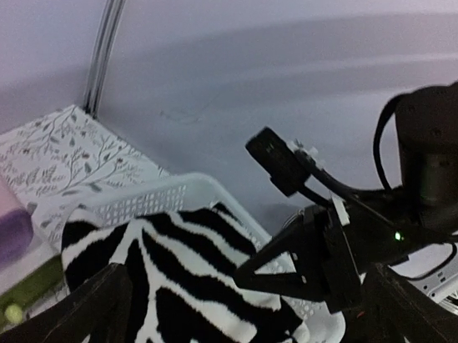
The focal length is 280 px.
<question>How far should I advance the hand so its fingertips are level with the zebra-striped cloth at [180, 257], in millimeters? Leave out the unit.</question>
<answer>150</answer>
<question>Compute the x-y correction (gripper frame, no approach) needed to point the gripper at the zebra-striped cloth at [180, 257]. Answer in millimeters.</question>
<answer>76 to the left; 164 down</answer>
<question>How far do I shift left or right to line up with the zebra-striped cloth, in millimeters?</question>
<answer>76 to the left</answer>
